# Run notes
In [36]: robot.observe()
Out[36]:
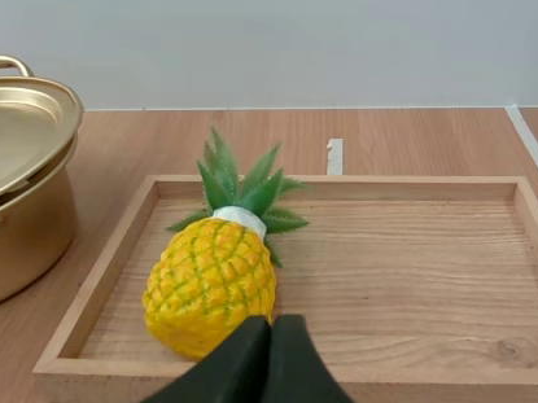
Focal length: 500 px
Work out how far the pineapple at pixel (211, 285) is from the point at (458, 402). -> About 119 mm.
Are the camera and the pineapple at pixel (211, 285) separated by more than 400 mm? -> No.
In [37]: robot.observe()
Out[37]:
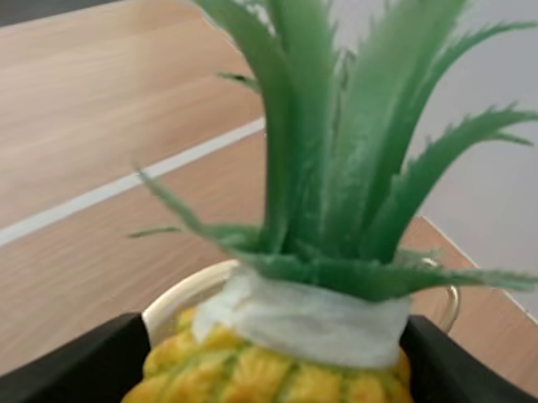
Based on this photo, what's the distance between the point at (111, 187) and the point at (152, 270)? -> About 78 mm.
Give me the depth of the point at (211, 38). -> About 510 mm.
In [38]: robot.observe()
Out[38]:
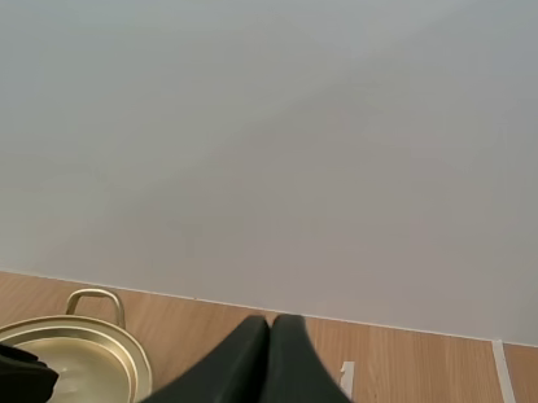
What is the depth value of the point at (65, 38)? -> About 456 mm.
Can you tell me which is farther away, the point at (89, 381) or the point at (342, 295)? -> The point at (342, 295).
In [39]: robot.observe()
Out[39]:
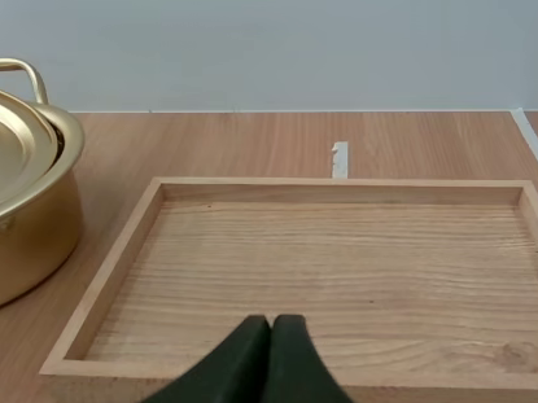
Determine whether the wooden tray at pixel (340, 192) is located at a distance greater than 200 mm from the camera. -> Yes.
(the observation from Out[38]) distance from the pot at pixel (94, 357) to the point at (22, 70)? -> About 266 mm.
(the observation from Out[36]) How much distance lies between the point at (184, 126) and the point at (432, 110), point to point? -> About 227 mm.
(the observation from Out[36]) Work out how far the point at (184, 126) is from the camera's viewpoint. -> About 468 mm.
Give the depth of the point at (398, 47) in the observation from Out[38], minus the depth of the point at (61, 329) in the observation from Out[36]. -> 136 mm.
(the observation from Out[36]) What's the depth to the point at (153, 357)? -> About 254 mm.
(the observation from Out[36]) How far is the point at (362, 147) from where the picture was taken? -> About 411 mm.
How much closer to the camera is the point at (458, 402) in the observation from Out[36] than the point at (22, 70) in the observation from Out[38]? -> 272 mm.
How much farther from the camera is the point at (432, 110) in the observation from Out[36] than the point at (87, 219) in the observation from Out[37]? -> 90 mm.
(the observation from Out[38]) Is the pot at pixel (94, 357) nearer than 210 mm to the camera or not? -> No.
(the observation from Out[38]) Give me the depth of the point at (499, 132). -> About 409 mm.
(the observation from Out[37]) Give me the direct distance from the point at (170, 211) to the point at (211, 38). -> About 223 mm.
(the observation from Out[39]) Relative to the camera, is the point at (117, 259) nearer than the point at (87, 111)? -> Yes.
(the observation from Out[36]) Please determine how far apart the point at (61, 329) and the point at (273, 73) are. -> About 291 mm.
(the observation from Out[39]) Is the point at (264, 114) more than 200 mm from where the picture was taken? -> Yes.
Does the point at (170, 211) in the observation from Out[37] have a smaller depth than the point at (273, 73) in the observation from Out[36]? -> Yes.
